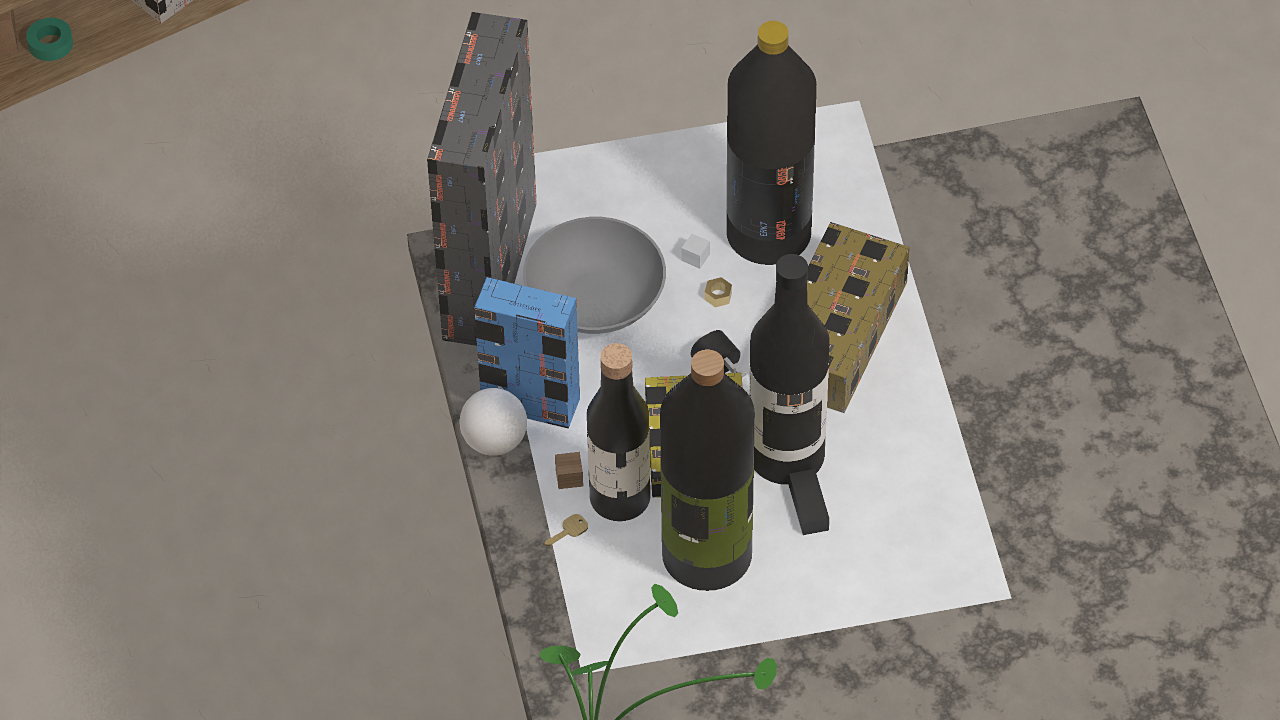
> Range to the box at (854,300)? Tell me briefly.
It's roughly 4.09 metres from the lens.
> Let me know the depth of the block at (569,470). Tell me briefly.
I'd estimate 4.02 metres.
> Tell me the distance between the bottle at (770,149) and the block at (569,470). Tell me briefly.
0.37 metres
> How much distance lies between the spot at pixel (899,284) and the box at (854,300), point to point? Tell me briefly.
Looks like 0.07 metres.
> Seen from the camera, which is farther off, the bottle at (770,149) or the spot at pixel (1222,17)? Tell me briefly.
The spot at pixel (1222,17).
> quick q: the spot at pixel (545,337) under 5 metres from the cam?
yep
